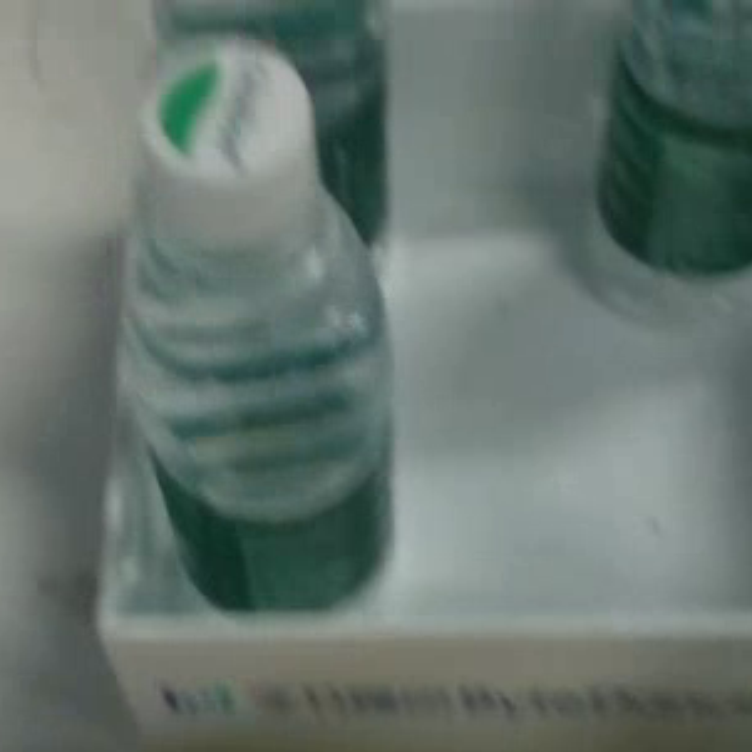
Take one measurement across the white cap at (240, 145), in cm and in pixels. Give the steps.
Actual size ≈ 3.1 cm
Edge pixels: (145, 145), (313, 145)
Size in the image = 313 - 145 = 168 px
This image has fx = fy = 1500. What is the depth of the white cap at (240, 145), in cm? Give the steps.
Depth = focal length * actual size / size in the image = 1500 * 3.1 / 168 = 27.7 cm
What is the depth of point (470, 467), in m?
0.451
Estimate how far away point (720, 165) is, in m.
0.387
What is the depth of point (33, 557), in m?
0.457
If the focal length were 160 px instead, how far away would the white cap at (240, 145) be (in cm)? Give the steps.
Depth = focal length * actual size / size in the image = 160 * 3.1 / 168 = 3.0 cm
